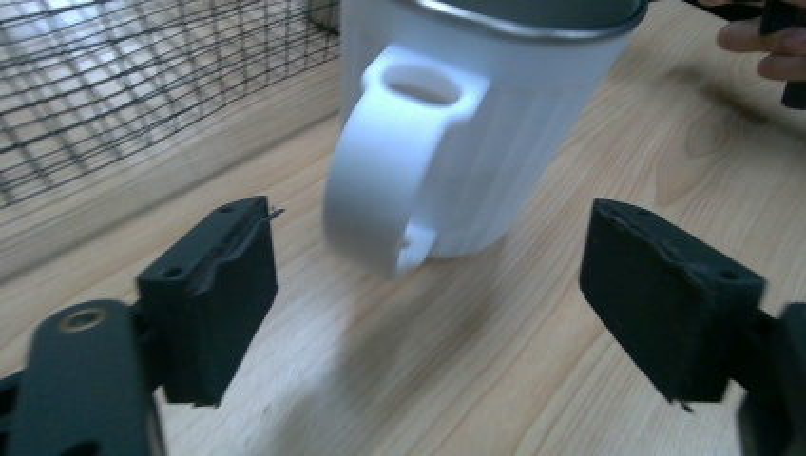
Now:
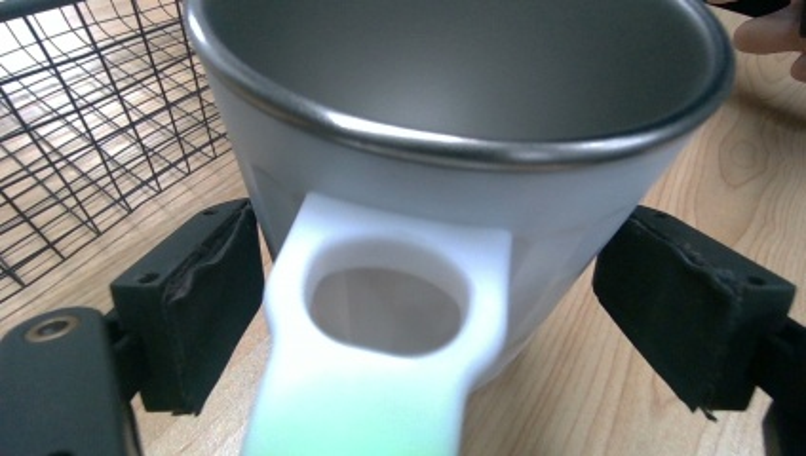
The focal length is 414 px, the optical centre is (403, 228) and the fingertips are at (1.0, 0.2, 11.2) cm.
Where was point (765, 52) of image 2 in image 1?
[739, 54]
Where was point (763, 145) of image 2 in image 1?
[726, 130]
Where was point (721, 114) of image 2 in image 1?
[696, 103]
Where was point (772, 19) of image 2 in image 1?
[748, 24]
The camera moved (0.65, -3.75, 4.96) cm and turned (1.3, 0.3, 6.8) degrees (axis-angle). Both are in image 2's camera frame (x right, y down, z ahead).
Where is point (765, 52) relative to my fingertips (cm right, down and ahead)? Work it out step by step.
Same point in image 1: (739, 54)
Lens distortion: small
Corrected for the turn = (739, 54) rotated by (-1.3, -0.3, -6.8) degrees = (710, 28)
Parallax in x = 710 - 765 = -55 px
Pixels from centre = 710 - 403 = 307 px
Depth = (focal length × move right - pixels from centre × move ahead) / parallax = (414 × 0.65 - 307 × 4.96) / (-55) = (269.1 - 1522.72) / (-55) = -1253.62 / (-55) = 22.8 cm
Right of the camera ≈ 20.1 cm
Down from the camera ≈ -9.8 cm
From the fingertips = (right, down, depth) - fingertips = (20.1, -9.8, 22.8) - (1.0, 0.2, 11.2) = (19.1, -10.0, 11.6) cm
If I closed now, would that point be between the fingertips? no
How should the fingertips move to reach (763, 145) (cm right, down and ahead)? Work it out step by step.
Same point in image 1: (726, 130)
Lens distortion: small
Corrected for the turn = (726, 130) rotated by (-1.3, -0.3, -6.8) degrees = (707, 103)
Parallax in x = 707 - 763 = -56 px
Pixels from centre = 707 - 403 = 304 px
Depth = (focal length × move right - pixels from centre × move ahead) / parallax = (414 × 0.65 - 304 × 4.96) / (-56) = (269.1 - 1507.84) / (-56) = -1238.74 / (-56) = 22.1 cm
Right of the camera ≈ 19.4 cm
Down from the camera ≈ -4.5 cm
From the fingertips = (right, down, depth) - fingertips = (19.4, -4.5, 22.1) - (1.0, 0.2, 11.2) = (18.4, -4.7, 10.9) cm
If I closed now, would that point be between the fingertips? no
